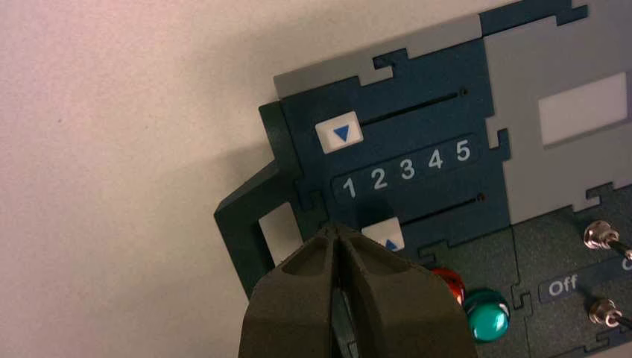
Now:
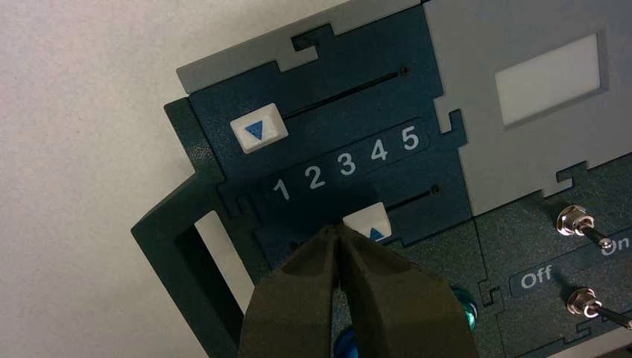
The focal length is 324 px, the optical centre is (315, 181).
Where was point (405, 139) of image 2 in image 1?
[458, 151]
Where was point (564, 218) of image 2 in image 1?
[591, 232]
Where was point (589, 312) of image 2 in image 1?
[611, 321]
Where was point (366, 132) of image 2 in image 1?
[426, 142]
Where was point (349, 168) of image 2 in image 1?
[409, 173]
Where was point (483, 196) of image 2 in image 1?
[520, 207]
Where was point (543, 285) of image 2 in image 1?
[569, 293]
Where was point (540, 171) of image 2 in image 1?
[572, 188]
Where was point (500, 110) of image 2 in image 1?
[541, 131]
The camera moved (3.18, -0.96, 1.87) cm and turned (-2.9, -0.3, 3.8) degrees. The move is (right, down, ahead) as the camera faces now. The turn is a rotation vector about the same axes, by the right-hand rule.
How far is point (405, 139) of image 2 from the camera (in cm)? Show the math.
In image 1: (458, 151)
Lens distortion: small
Without the rotation = (458, 151) rotated by (2.9, 0.3, -3.8) degrees = (458, 125)
Shift in x = 458 - 405 = 53 px
Pixels from centre = 458 - 315 = 143 px
Depth = (focal length × move right - pixels from centre × move ahead) / shift = (324 × 3.18 - 143 × 1.87) / 53 = (1030.32 - 267.41) / 53 = 762.91 / 53 = 14.4 cm
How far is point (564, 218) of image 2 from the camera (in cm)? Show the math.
In image 1: (591, 232)
Lens distortion: small
Without the rotation = (591, 232) rotated by (2.9, 0.3, -3.8) degrees = (595, 197)
Shift in x = 595 - 564 = 31 px
Pixels from centre = 595 - 315 = 280 px
Depth = (focal length × move right - pixels from centre × move ahead) / shift = (324 × 3.18 - 280 × 1.87) / 31 = (1030.32 - 523.6) / 31 = 506.72 / 31 = 16.3 cm
